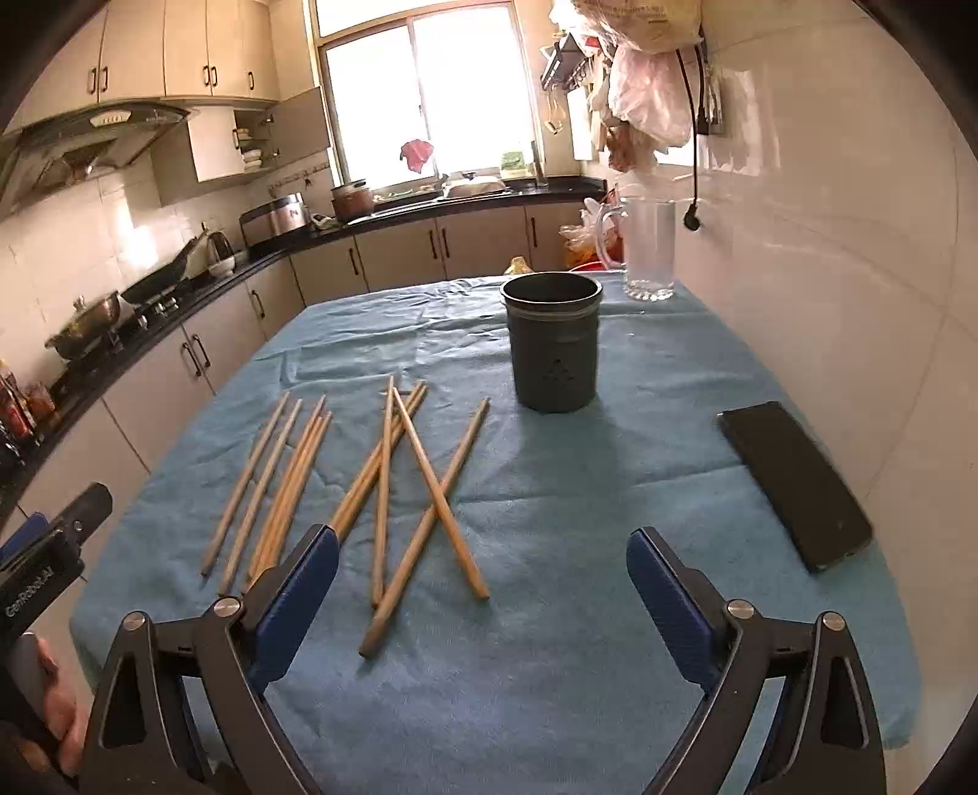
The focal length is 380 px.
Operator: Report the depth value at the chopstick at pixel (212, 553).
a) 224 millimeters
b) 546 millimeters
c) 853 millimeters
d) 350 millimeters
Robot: a) 224 millimeters
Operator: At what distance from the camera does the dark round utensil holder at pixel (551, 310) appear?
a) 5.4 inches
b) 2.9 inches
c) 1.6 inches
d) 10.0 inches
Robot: d) 10.0 inches
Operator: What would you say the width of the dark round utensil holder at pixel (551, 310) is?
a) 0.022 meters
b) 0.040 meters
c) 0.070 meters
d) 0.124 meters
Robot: c) 0.070 meters
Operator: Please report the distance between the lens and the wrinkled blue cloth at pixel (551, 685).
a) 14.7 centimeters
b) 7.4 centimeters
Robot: a) 14.7 centimeters
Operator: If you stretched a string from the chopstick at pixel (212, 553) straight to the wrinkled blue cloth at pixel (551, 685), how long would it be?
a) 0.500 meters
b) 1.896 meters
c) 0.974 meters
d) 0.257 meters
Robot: d) 0.257 meters
